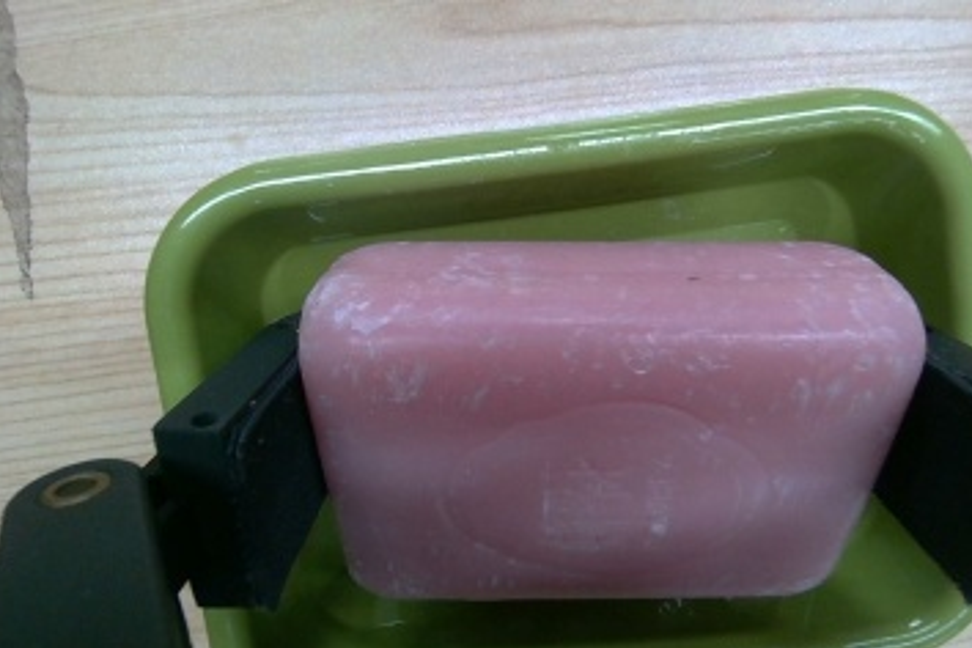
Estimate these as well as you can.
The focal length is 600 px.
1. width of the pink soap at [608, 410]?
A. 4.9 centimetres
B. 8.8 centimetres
A
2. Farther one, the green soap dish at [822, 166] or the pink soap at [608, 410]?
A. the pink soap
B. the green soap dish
B
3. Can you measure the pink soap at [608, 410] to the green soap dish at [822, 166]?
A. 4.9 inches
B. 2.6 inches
B
